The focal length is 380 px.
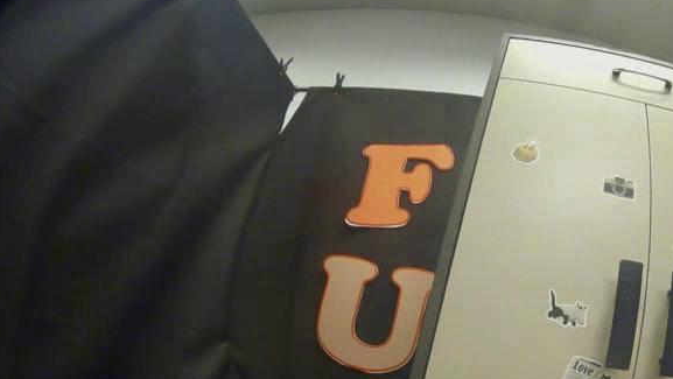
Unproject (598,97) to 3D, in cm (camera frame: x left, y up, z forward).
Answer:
(-39.2, 19.4, 47.6)

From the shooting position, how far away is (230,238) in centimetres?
91.1

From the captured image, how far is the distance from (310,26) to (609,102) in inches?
54.35

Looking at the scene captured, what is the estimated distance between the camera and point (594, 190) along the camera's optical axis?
40.1 centimetres

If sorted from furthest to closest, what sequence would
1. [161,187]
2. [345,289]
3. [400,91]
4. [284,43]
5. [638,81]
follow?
1. [284,43]
2. [400,91]
3. [345,289]
4. [161,187]
5. [638,81]

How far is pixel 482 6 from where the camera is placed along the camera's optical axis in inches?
51.69

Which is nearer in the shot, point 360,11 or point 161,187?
point 161,187

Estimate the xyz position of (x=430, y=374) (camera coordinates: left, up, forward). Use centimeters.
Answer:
(-9.8, -23.9, 36.6)

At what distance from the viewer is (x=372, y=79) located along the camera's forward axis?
1.27 m

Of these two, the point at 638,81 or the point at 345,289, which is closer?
the point at 638,81

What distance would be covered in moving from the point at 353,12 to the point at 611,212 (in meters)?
1.52

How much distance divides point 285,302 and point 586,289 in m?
0.76

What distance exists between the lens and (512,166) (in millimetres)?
464

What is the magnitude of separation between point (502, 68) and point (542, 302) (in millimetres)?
454

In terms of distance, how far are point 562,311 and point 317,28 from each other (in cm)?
156.2

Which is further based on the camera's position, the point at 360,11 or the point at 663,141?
the point at 360,11

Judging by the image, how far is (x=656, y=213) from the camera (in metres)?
0.35

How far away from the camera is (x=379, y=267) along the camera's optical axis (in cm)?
91.4

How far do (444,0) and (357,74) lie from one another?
56.1cm

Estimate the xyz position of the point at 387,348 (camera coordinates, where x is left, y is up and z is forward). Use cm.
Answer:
(-10.9, -43.2, 82.3)

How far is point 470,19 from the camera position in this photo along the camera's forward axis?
131.0 cm

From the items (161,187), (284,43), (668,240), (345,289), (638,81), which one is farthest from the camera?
(284,43)

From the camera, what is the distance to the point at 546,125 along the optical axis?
1.578 feet
